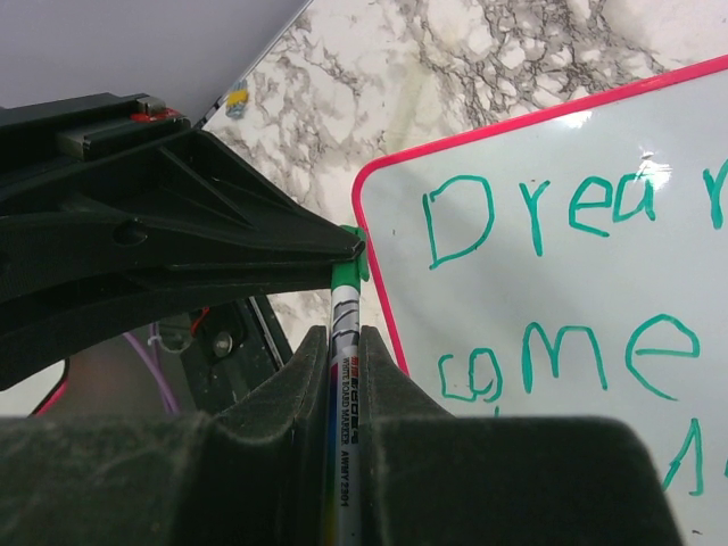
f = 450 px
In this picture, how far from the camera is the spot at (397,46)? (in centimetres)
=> 49.7 cm
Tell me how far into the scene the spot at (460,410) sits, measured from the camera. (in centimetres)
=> 30.4 cm
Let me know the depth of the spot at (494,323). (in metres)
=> 0.274 m
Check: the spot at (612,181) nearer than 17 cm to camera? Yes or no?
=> No
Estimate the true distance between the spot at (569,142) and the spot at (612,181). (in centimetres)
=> 2.9 cm
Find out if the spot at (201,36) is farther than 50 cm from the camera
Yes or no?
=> Yes
